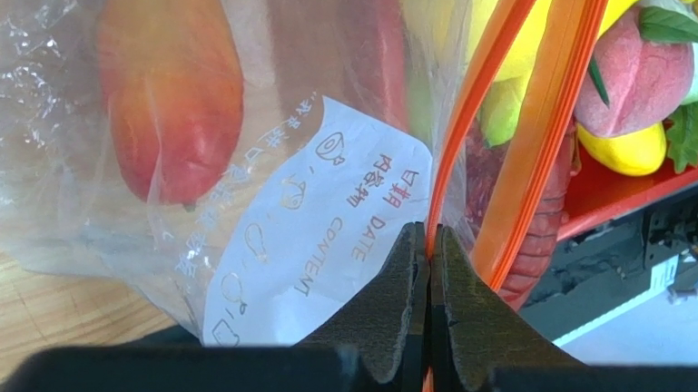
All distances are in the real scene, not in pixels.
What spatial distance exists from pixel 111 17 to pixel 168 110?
0.165 feet

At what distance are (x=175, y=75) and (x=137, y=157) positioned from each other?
45 mm

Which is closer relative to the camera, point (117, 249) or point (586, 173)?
point (117, 249)

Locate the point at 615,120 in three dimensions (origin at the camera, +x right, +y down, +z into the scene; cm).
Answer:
(15.1, -4.3, 31.6)

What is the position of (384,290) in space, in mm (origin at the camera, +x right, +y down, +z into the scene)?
(6, 15, 98)

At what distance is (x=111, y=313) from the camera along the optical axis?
1.150 feet

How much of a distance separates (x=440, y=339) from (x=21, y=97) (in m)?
0.276

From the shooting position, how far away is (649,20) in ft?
0.969

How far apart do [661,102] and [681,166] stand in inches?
5.35

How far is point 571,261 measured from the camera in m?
0.523

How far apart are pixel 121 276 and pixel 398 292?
273 mm

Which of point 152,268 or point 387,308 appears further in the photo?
point 152,268

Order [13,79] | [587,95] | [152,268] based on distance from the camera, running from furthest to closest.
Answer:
[152,268], [587,95], [13,79]

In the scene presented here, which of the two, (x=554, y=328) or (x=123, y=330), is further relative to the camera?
(x=554, y=328)

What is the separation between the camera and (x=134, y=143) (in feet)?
1.004

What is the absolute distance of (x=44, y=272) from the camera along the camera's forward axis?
32.5cm

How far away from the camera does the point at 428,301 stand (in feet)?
0.315

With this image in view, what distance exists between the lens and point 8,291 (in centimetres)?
32.2

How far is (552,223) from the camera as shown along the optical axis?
33.5 cm

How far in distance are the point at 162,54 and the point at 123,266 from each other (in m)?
0.114

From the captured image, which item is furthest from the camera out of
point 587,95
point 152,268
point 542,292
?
point 542,292

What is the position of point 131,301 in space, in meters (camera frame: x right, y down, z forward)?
(-0.119, 0.058, 0.352)

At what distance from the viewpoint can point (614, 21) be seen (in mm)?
296
